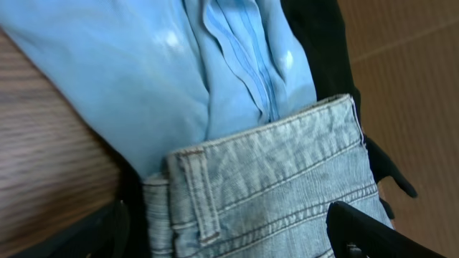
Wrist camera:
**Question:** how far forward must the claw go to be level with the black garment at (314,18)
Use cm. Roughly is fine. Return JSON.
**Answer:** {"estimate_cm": 19}

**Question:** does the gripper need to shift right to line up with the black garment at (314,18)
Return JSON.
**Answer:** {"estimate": true}

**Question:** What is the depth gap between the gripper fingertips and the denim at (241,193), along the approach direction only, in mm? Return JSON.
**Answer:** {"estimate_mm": 46}

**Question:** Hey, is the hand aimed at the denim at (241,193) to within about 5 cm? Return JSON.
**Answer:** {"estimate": true}

